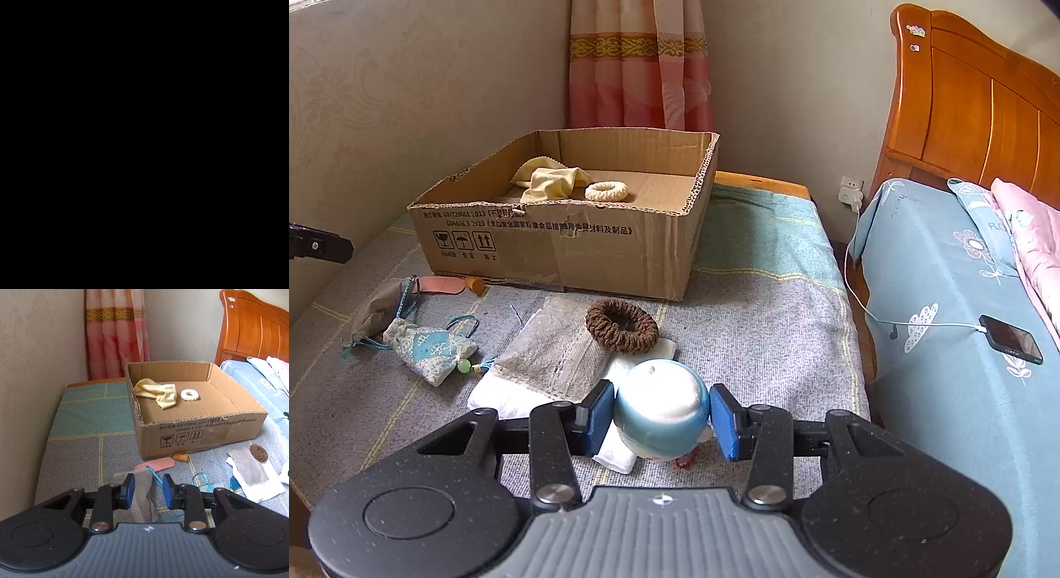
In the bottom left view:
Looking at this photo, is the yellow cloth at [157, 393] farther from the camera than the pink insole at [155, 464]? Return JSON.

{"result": true}

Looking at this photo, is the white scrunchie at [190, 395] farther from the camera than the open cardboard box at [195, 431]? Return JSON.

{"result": true}

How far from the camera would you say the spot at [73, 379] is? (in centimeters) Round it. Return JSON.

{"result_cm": 54}

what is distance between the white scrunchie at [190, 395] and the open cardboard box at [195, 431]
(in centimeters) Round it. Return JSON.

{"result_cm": 17}

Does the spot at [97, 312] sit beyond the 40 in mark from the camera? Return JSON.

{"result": false}

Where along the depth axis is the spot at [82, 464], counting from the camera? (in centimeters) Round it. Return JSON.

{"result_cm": 26}

